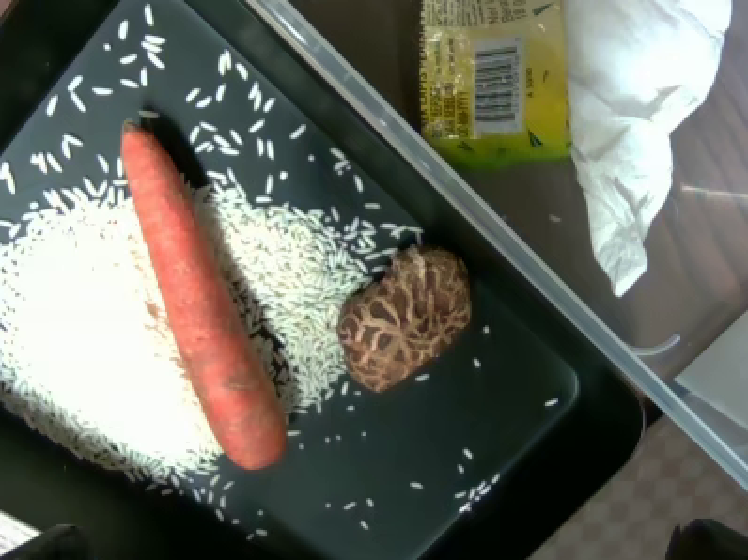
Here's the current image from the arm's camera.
Question: The carrot at [232, 384] — how wide is it in reality (centimeters)? Tell me briefly.
Answer: About 2.3 cm across.

Question: Estimate the physical length of the carrot at [232, 384] from the picture. (Unit: centimeters) Answer in a sentence.
Answer: It measures roughly 13.2 cm.

